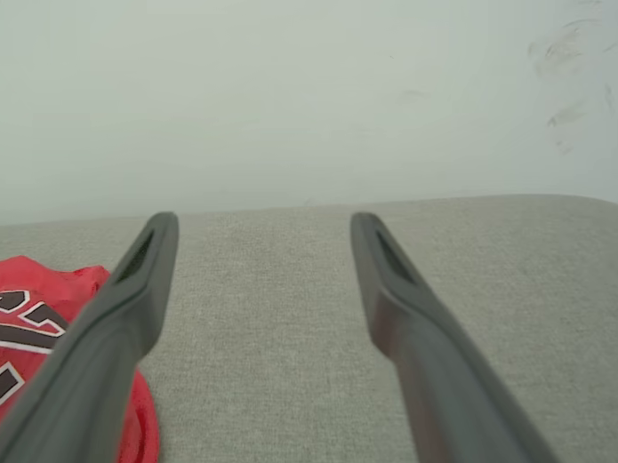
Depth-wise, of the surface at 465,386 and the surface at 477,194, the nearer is the surface at 465,386.
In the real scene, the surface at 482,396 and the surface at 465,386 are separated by 0.003 m, point to point.
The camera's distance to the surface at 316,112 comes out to 0.597 m.
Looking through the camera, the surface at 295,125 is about 0.606 m away.
